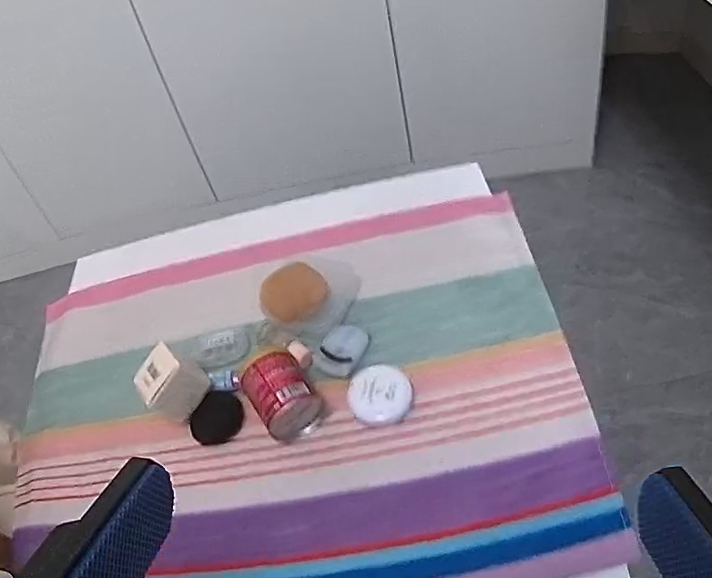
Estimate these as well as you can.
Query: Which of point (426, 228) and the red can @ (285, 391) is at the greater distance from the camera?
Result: Point (426, 228), I'd say.
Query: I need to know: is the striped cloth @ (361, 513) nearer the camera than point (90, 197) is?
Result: yes
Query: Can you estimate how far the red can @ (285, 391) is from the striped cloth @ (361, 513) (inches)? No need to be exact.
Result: Estimated: 5in.
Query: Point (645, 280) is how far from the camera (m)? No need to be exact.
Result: About 1.04m from the camera.
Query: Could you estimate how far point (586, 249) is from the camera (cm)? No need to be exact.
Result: About 112cm.
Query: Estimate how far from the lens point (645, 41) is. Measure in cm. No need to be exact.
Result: I'd say 156cm.
